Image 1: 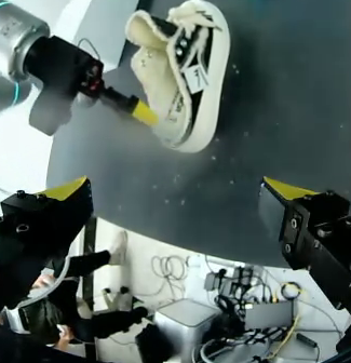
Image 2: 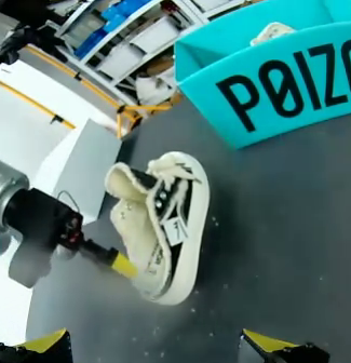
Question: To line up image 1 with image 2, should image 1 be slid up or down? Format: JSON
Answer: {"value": "down"}

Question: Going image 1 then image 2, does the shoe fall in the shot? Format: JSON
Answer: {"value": "yes"}

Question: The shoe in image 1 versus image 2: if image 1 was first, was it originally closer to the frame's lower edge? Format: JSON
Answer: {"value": "no"}

